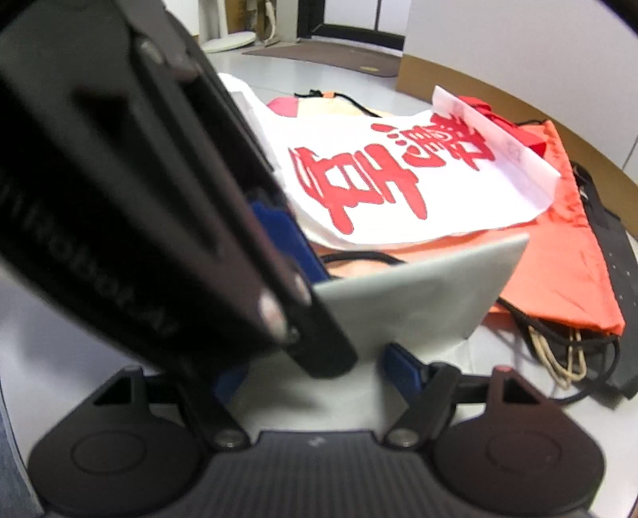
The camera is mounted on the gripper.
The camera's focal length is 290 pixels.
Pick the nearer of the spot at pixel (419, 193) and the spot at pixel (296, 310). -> The spot at pixel (296, 310).
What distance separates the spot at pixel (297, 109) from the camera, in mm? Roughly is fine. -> 374 mm.
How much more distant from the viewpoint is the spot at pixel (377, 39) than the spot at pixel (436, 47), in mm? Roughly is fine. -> 487 mm.
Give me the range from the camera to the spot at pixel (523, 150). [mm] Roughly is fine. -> 230 mm.
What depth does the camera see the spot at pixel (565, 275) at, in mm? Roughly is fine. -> 185 mm.
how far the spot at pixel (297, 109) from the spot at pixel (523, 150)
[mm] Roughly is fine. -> 300 mm.
